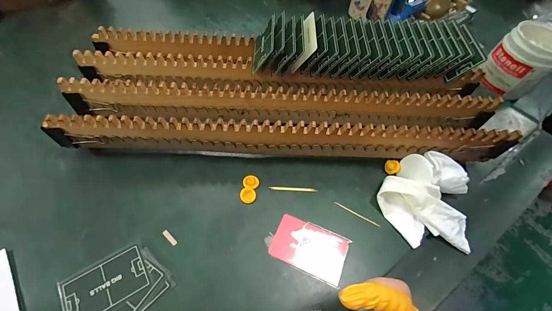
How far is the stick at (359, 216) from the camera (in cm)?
34.4
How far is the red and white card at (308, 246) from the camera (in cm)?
31.7
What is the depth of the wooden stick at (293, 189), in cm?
35.4
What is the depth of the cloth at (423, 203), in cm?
33.6
